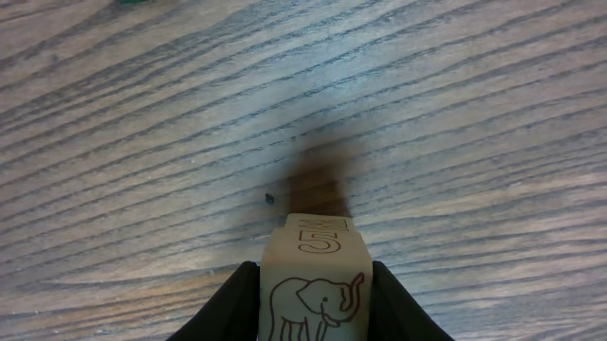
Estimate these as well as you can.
> Depth of the elephant cube at (313, 294) from the viewer? Use a full sentence.
In this image, the depth of the elephant cube at (313, 294) is roughly 8.5cm.
> What distance separates the spot at pixel (547, 119) from the camera? Use a full sentence.
The camera sees the spot at pixel (547, 119) at a depth of 13.5cm.
> Quick one: the spot at pixel (337, 250) nearer the lens than the spot at pixel (305, 68)?
yes
> Is the spot at pixel (46, 204) less than 29cm away from where the picture was taken?
yes
> Need depth of the spot at pixel (237, 206) from the camera. Use a full sentence.
The depth of the spot at pixel (237, 206) is 14.5cm.
> Find the distance between the spot at pixel (557, 95) and the camera. Use a full sentence.
From the viewpoint of this photo, the spot at pixel (557, 95) is 13.3cm away.
> Quick one: depth of the spot at pixel (585, 195)? Use a full sentence.
The spot at pixel (585, 195) lies at roughly 13.7cm from the camera.
